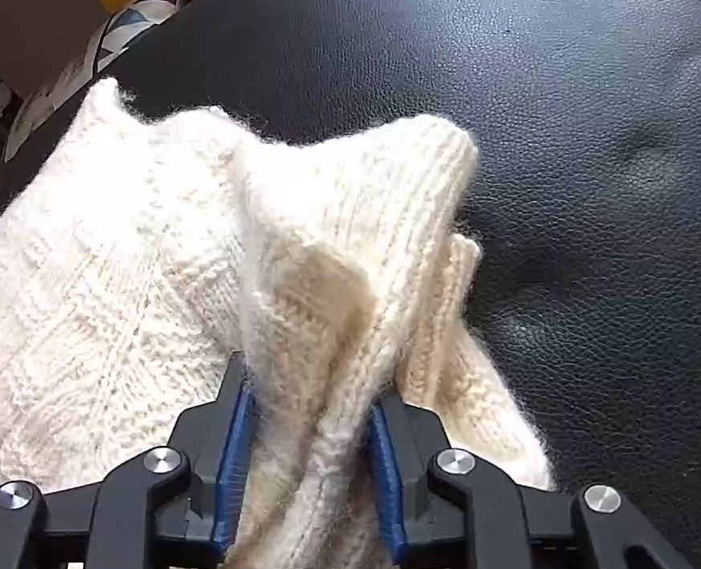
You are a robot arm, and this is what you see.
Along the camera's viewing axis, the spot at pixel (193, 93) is 28 centimeters out.
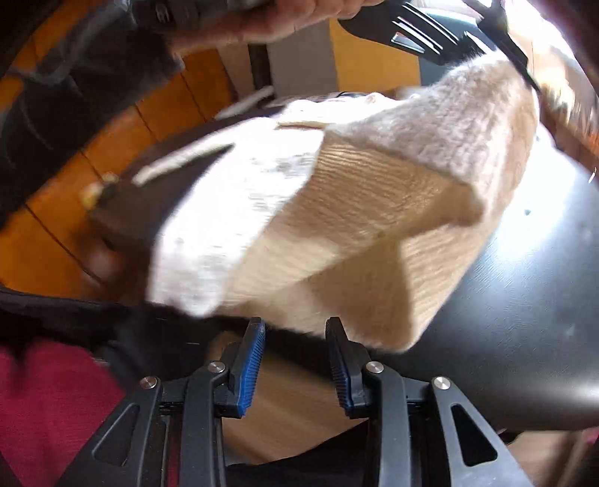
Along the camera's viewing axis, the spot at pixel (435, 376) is 12 centimeters out.
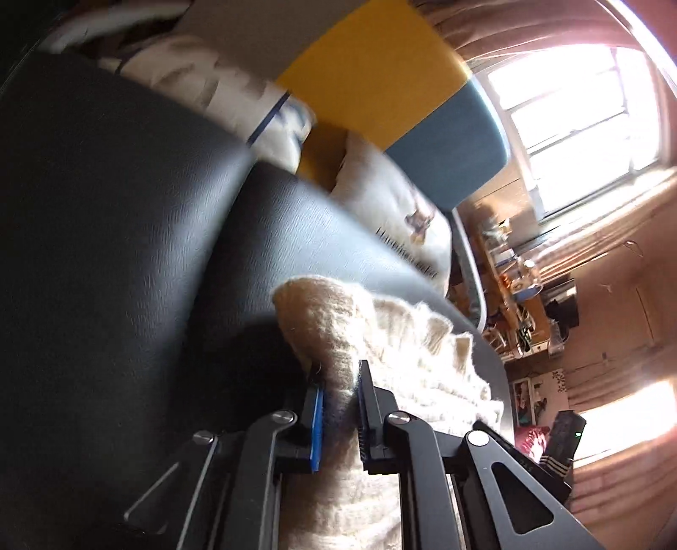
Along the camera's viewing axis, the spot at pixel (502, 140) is 62 centimeters out.
